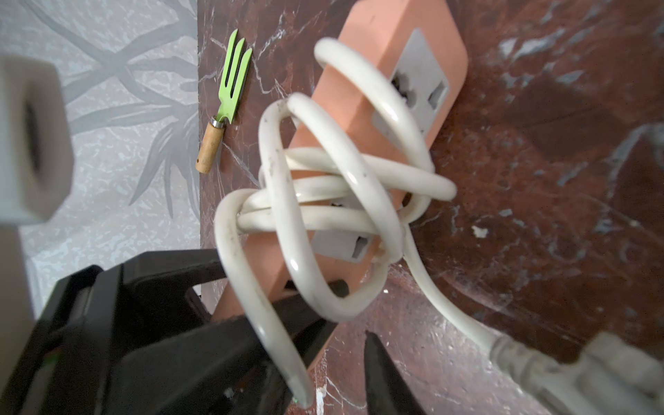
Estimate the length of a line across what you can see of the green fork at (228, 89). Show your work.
Physical span ~ 18.5 cm
Edges: (206, 173), (243, 38)
Apparent span = sqrt((243 - 206)**2 + (173 - 38)**2) = 140 px
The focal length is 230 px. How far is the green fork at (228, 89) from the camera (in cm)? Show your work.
Depth = focal length * physical span / apparent span = 230 * 18.5 / 140 = 30.4 cm
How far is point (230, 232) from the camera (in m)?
0.078
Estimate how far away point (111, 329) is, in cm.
7.1
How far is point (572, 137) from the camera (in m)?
0.084
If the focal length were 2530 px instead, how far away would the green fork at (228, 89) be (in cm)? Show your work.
Depth = focal length * physical span / apparent span = 2530 * 18.5 / 140 = 334.3 cm
